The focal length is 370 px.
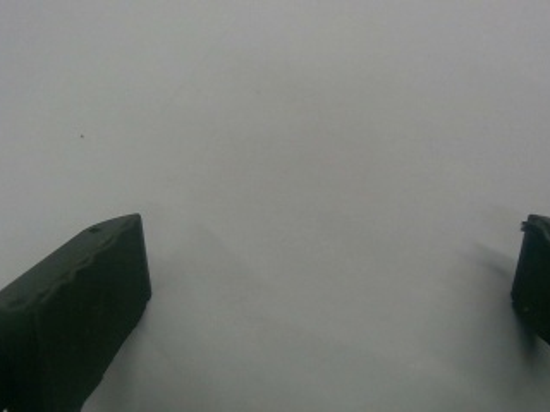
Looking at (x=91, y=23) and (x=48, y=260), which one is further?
(x=91, y=23)

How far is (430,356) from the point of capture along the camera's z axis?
0.289ft

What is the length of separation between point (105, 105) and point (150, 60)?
0.077 ft

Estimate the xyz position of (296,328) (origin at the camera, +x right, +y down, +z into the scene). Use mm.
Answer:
(5, 31, 93)

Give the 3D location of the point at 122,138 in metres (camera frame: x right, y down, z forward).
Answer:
(-0.048, -0.022, 0.121)

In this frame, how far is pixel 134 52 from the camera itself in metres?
0.138

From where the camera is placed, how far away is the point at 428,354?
0.088 meters

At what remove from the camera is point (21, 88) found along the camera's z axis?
133 millimetres

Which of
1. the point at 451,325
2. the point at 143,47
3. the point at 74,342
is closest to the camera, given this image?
the point at 74,342

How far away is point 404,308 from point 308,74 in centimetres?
8.3

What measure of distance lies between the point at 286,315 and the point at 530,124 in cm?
10.0

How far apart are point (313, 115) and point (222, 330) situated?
0.072 metres

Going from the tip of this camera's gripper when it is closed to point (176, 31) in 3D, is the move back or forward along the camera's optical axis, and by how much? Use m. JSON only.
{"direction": "forward", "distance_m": 0.031}

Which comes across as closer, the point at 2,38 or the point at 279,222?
the point at 279,222

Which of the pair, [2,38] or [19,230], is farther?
[2,38]

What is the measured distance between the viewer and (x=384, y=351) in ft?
0.293

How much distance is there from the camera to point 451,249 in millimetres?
99

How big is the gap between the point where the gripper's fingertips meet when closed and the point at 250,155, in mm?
34

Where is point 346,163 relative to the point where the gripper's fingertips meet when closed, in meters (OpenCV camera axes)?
(0.007, -0.021, 0.001)

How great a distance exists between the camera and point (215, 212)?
0.108 m

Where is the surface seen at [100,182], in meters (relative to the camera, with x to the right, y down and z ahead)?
(-0.052, -0.007, 0.114)

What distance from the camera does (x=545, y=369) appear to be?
0.280 feet

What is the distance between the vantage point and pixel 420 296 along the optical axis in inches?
3.72

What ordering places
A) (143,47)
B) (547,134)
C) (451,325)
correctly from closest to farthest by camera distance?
(451,325) → (547,134) → (143,47)

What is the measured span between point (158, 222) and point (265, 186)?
3.2cm

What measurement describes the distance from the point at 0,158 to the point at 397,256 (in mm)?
123

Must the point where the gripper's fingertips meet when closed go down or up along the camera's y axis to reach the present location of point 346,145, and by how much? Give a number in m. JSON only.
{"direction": "up", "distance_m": 0.028}
